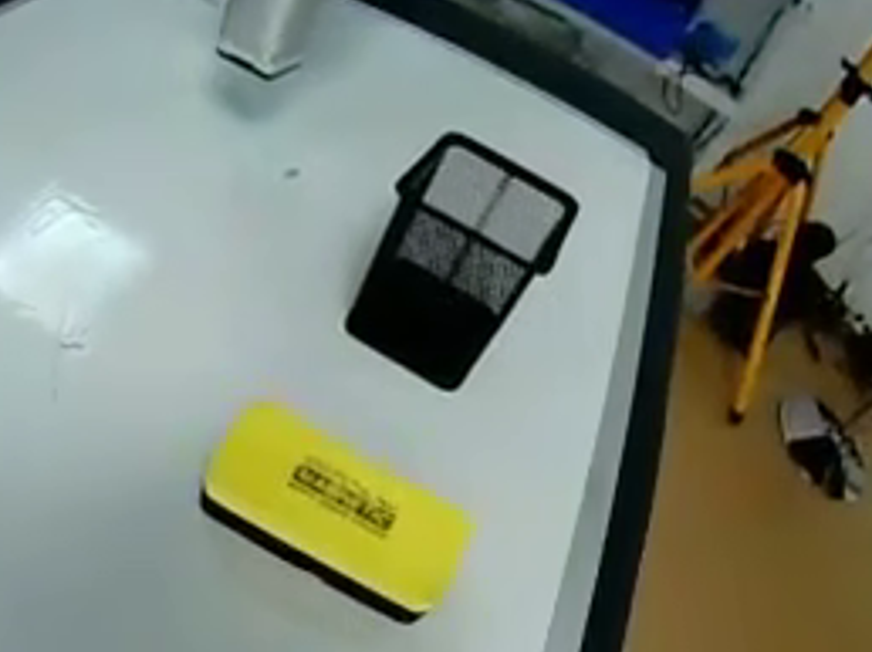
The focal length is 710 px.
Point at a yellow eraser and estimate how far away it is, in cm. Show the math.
Pixel: (288, 484)
Endpoints: (222, 447), (453, 580)
Size in the image = sqrt((453 - 222)^2 + (580 - 447)^2) = 267 px
Actual size ≈ 10.9 cm
Depth = focal length * actual size / size in the image = 710 * 10.9 / 267 = 29.0 cm
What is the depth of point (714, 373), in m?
1.894
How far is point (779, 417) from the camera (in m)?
1.907
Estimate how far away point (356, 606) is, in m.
0.293
